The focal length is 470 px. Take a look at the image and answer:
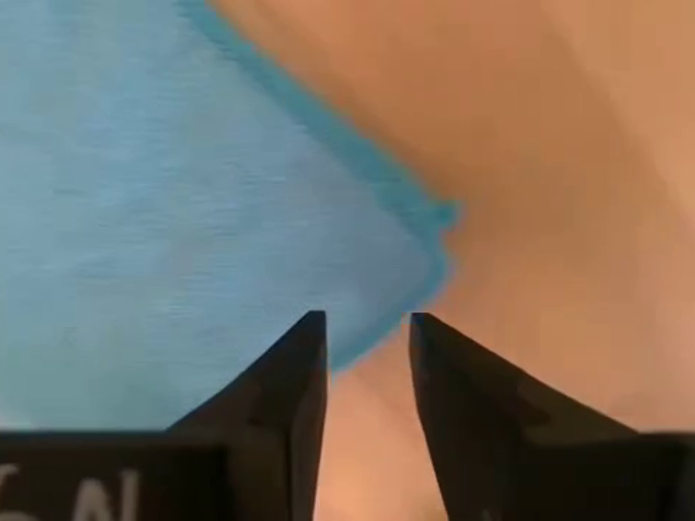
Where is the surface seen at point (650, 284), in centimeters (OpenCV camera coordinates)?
(8.0, 0.6, 12.6)

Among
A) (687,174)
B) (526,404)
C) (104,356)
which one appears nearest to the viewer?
(526,404)

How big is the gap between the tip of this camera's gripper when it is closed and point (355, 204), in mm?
37

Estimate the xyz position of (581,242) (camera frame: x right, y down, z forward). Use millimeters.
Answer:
(61, -5, 123)

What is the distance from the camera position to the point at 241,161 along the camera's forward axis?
124 millimetres

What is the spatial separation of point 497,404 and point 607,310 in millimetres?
81

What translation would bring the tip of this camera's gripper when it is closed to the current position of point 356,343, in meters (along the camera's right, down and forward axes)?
(-0.004, 0.006, 0.029)

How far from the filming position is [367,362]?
14.1 cm

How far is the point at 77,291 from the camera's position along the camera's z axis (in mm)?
141

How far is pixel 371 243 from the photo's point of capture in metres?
0.13

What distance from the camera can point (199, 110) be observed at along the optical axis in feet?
0.39

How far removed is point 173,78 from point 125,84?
1.3 centimetres

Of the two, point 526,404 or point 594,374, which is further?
point 594,374

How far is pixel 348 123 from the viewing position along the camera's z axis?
0.388 ft

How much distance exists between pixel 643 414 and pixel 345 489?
0.313 ft

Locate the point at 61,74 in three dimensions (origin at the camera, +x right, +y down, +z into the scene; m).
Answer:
(-0.076, -0.049, 0.120)

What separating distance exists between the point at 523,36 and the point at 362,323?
3.30 inches

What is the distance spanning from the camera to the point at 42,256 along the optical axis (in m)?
0.14

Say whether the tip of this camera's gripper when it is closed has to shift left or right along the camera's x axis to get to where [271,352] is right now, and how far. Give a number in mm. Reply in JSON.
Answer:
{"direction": "left", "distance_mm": 20}

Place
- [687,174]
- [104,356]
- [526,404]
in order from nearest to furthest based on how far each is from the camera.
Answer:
[526,404], [687,174], [104,356]

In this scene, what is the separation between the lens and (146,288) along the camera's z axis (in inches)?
5.46

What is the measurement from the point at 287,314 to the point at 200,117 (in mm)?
60

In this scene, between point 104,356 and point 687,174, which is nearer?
point 687,174

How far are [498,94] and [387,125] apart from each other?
0.03m

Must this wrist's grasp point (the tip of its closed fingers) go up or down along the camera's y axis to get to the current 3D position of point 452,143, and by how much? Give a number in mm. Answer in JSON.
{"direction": "up", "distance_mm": 48}

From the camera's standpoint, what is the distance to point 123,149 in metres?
0.12

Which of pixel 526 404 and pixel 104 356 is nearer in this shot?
pixel 526 404
